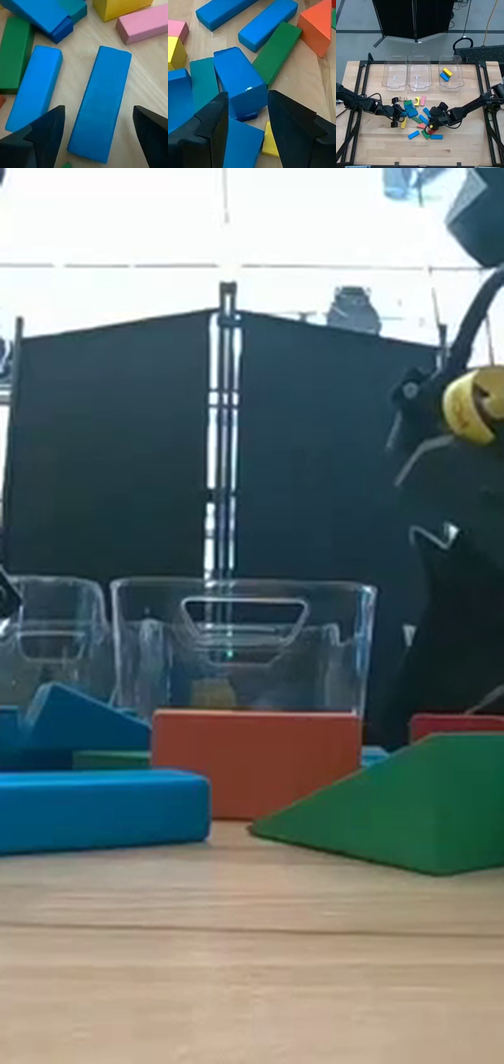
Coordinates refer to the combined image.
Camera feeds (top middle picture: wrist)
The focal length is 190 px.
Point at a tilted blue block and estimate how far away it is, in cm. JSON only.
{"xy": [240, 82], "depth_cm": 14.7}
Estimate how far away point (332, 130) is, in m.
0.06
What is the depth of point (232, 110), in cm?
14.9
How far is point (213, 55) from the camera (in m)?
0.20
